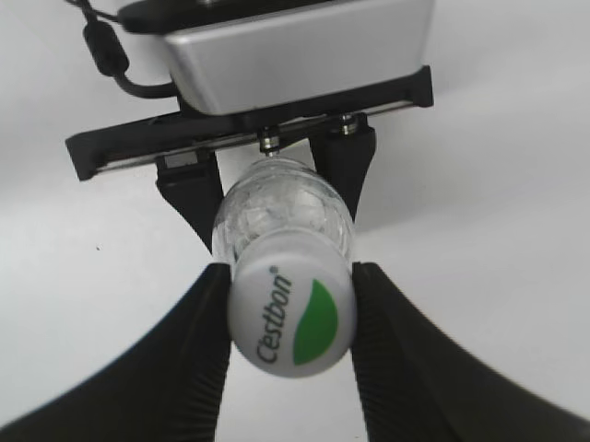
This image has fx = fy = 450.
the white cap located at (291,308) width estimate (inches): 1.1
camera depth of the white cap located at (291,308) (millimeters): 98
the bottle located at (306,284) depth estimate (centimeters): 9.8
